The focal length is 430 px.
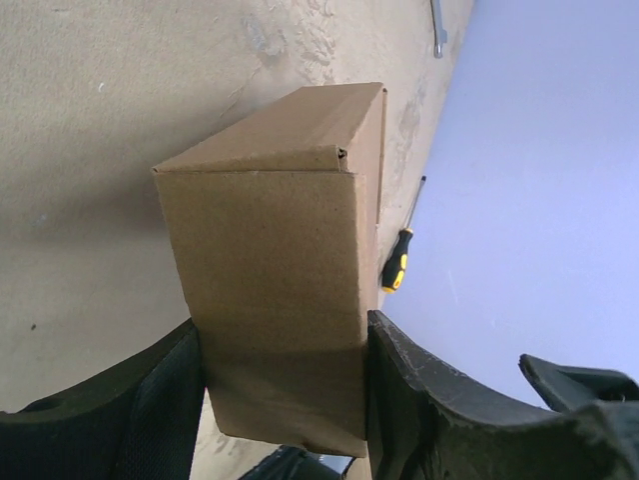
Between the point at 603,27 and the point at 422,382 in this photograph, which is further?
the point at 603,27

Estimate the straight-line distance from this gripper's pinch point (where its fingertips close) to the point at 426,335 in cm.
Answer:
62.5

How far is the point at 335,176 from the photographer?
9.4 cm

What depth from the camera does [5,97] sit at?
144 millimetres

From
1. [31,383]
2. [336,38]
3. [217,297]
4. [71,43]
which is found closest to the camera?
[217,297]

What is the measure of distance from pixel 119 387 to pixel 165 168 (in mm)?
51

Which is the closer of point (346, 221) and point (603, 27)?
point (346, 221)

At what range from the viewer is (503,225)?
2.253 ft

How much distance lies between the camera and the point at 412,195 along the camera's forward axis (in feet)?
2.217

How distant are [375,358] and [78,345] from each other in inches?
6.05

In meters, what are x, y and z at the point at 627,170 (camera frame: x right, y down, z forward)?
(0.447, -0.101, 0.623)

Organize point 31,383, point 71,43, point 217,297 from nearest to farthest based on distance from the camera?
point 217,297
point 71,43
point 31,383

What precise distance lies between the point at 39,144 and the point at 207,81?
0.093 metres

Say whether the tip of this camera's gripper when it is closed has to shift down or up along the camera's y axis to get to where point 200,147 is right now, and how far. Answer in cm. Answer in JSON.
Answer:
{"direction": "up", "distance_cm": 5.1}

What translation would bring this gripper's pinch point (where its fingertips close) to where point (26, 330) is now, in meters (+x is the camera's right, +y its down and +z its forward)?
(-0.112, 0.012, 0.026)

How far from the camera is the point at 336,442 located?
130 mm

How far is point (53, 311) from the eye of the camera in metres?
0.183

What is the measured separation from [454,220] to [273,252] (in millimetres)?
657

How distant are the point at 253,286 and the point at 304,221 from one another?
24 mm

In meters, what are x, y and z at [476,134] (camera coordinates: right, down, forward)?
(0.259, -0.173, 0.709)

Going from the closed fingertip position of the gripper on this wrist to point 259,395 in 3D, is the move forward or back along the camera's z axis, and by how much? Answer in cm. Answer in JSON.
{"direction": "back", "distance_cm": 2.1}

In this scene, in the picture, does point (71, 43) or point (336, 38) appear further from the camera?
point (336, 38)

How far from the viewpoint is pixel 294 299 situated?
0.362ft

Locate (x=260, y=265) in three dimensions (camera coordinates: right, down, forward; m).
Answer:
(-0.015, 0.006, 0.108)

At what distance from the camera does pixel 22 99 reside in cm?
14.8

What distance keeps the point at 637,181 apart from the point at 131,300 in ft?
2.274

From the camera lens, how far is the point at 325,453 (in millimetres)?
134
